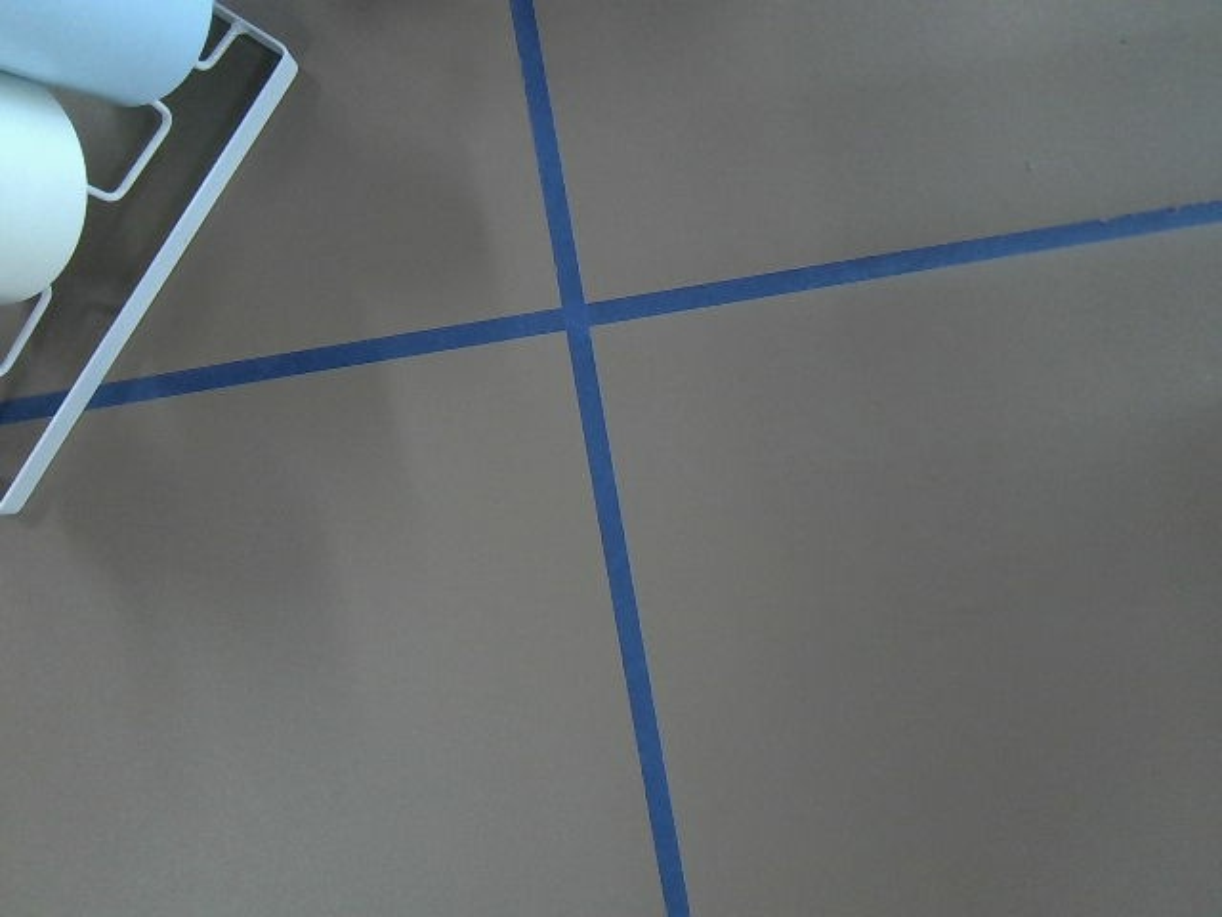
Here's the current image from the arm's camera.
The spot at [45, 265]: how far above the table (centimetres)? 9.1 cm.
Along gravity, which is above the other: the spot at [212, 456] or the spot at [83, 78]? The spot at [83, 78].
